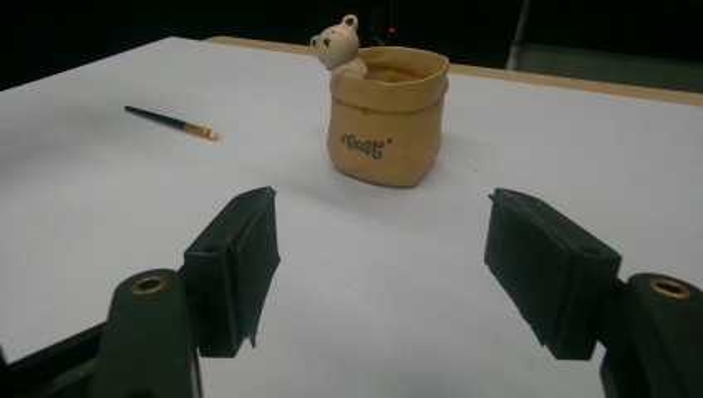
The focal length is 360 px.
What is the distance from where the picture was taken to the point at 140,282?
0.067 m

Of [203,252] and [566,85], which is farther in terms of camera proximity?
[566,85]

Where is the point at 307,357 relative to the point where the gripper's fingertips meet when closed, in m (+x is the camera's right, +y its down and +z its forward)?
(-0.028, 0.065, 0.051)

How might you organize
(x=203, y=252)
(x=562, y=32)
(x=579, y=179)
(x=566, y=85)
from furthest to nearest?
(x=562, y=32), (x=566, y=85), (x=579, y=179), (x=203, y=252)

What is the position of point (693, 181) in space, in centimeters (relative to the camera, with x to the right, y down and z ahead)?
(23.6, -1.2, 24.6)

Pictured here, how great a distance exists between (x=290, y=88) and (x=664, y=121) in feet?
1.196

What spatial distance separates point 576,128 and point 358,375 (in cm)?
28.2

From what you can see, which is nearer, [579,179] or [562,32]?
[579,179]

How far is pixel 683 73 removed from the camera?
124.7 centimetres

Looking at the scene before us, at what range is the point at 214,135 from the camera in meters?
0.330

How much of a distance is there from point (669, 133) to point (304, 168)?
0.303 metres

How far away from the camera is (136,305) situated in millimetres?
61

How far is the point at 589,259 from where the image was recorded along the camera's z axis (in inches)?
2.63

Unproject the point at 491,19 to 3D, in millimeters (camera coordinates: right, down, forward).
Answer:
(591, -755, 1505)

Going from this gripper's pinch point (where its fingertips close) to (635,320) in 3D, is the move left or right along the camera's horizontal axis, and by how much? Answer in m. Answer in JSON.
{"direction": "right", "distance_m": 0.038}

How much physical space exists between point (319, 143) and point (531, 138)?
0.179 meters

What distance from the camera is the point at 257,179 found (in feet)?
0.901

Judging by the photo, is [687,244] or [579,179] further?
[579,179]

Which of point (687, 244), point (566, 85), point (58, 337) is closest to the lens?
point (58, 337)

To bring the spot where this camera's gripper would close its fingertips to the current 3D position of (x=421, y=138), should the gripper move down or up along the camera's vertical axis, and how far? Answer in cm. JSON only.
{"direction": "up", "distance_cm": 4.6}

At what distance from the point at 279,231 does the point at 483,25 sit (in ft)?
5.370

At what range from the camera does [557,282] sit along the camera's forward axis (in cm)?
7.2

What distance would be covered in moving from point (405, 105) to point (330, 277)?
0.360 ft

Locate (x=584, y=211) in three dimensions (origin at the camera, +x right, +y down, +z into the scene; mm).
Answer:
(148, 8, 228)

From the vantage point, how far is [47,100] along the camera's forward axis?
16.71 inches

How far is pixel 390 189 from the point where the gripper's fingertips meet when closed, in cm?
14.5

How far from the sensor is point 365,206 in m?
0.243
